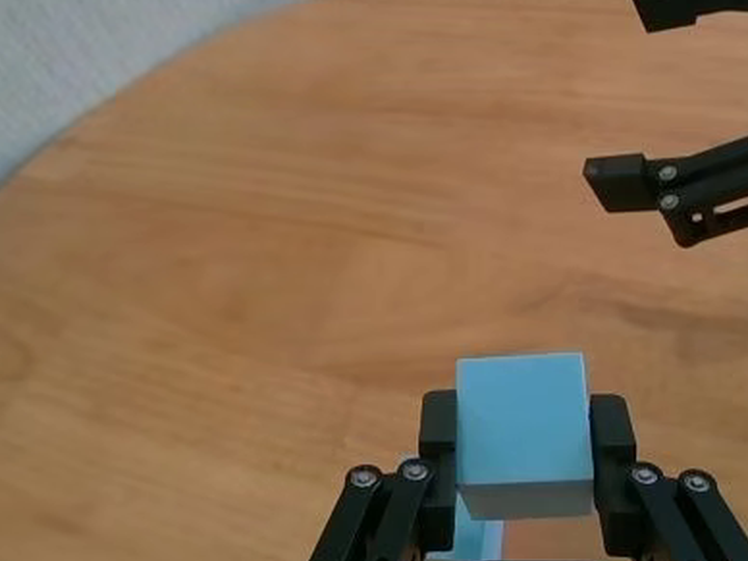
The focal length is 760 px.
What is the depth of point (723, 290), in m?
0.32
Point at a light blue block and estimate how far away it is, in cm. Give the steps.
Position in the image: (521, 403)
Opposite edges: (518, 355), (527, 517)
Apparent size = sqrt((527 - 518)^2 + (517 - 355)^2) = 162 px
True size: about 3.6 cm
Distance from the camera = focal length * true size / apparent size = 760 * 3.6 / 162 = 16.9 cm
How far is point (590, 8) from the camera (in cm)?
45.1
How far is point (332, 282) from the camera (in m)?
0.36
